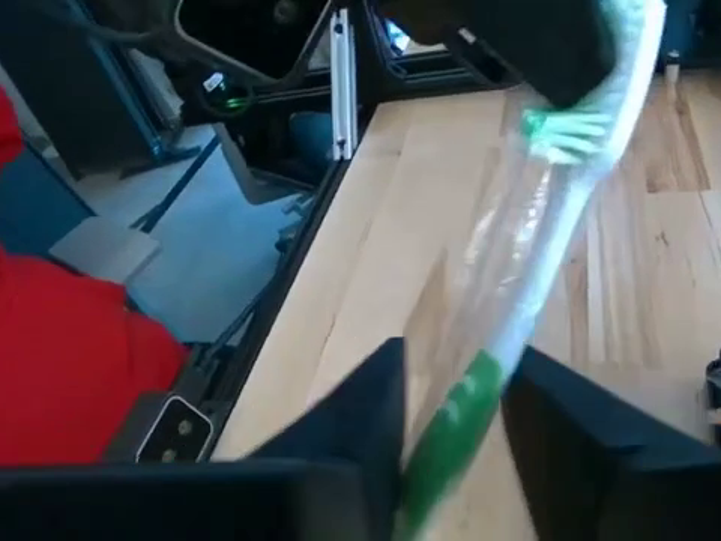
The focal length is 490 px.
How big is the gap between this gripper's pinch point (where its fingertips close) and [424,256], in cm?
27.4

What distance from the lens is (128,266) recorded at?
66.1cm

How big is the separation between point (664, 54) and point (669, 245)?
0.230 meters

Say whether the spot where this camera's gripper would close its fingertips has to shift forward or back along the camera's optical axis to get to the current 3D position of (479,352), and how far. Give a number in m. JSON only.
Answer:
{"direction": "back", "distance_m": 0.025}

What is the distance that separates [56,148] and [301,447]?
3122mm

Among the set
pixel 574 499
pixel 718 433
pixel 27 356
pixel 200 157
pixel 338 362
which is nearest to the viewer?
pixel 574 499

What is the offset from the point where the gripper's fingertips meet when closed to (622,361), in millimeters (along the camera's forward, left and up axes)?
(163, -132, -35)

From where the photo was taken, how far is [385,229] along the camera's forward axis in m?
0.415

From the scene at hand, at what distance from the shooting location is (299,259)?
0.422 m

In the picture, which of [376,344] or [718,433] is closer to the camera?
[718,433]

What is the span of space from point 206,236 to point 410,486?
6.499 feet

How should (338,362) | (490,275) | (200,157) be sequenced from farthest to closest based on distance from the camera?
(200,157), (338,362), (490,275)

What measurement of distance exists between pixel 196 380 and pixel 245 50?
234mm

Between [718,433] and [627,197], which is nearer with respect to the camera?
[718,433]

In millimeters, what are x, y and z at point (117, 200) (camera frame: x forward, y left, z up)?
(2398, 1125, 327)

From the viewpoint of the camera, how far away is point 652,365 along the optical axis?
26.3 cm

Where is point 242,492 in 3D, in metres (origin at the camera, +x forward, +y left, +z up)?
(0.036, 0.008, -0.016)

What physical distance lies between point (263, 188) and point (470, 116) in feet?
2.844

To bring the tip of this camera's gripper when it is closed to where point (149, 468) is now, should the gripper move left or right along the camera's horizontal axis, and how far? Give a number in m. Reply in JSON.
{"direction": "left", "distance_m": 0.037}

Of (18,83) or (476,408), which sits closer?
(476,408)

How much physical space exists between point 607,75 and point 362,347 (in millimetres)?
277

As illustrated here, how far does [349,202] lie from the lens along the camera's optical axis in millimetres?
457

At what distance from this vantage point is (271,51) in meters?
0.161

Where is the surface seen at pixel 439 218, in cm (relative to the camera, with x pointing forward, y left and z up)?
(40.3, -6.7, 4.3)

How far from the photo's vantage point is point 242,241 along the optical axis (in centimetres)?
186.7

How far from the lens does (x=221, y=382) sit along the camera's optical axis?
35.5 centimetres

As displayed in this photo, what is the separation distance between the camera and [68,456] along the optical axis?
1.582 ft
